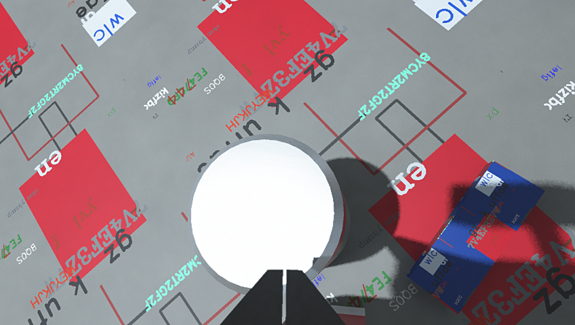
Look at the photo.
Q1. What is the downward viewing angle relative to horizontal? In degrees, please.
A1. 73°

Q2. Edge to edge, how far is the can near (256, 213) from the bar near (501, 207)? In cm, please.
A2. 5 cm

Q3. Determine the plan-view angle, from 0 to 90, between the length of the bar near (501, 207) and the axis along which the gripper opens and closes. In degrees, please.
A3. 53°

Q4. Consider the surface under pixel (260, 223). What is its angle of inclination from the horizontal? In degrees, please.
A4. 0°

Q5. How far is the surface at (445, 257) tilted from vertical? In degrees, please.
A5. 90°

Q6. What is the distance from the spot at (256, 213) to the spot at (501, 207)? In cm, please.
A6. 16 cm

